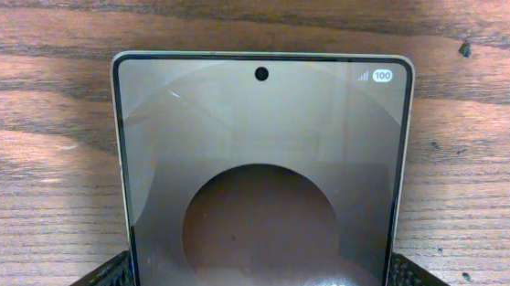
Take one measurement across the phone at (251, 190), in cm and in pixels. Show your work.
Physical span ≈ 8.0 cm
Edge pixels: (123, 189), (399, 192)
Apparent span = √((399 − 123)² + (192 − 189)²) = 276 px
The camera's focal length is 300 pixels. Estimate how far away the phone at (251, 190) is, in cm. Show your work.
Depth = focal length × physical span / apparent span = 300 × 8.0 / 276 = 8.7 cm
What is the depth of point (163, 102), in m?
0.078
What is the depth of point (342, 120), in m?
0.080
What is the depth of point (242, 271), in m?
0.090
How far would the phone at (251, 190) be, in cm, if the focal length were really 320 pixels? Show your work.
Depth = focal length × physical span / apparent span = 320 × 8.0 / 276 = 9.3 cm
